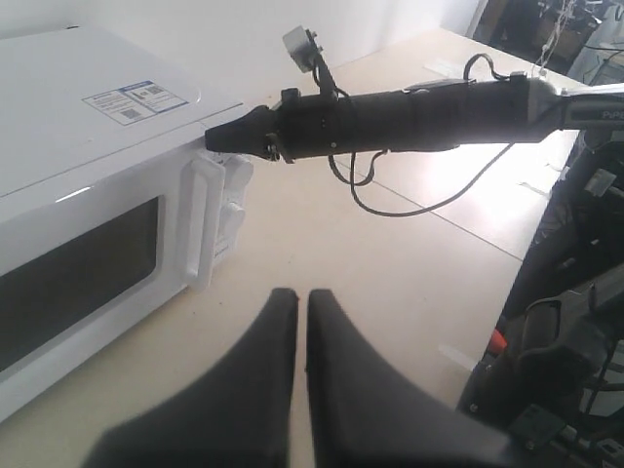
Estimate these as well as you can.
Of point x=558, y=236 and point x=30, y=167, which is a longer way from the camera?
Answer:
It would be point x=558, y=236.
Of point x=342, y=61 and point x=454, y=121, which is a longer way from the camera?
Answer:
It would be point x=342, y=61.
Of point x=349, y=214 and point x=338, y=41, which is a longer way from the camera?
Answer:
It would be point x=338, y=41.
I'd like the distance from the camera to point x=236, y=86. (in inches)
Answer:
Around 40.4 inches.
